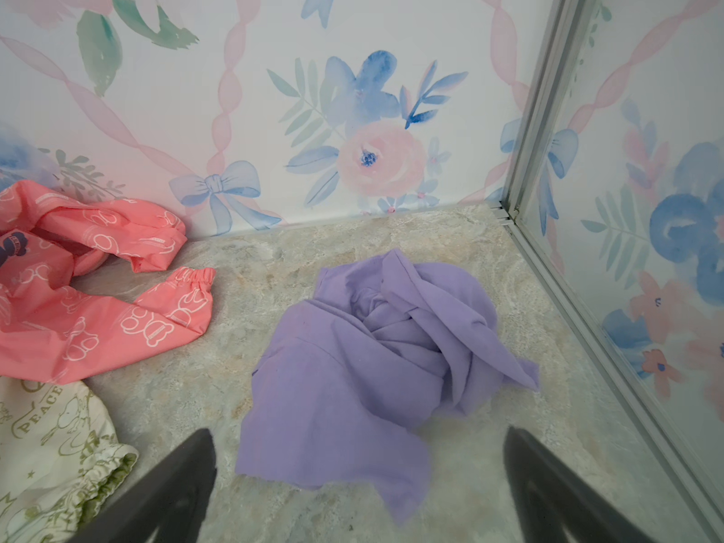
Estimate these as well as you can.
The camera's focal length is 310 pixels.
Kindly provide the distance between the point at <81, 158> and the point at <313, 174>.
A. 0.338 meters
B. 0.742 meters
A

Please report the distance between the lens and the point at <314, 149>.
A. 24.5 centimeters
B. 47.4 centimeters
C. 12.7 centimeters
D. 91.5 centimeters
B

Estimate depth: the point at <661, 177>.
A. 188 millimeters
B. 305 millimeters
B

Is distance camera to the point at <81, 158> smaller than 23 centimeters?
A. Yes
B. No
B

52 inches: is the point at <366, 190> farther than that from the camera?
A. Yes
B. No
B

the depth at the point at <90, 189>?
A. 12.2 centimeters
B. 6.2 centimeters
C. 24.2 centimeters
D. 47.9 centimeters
D

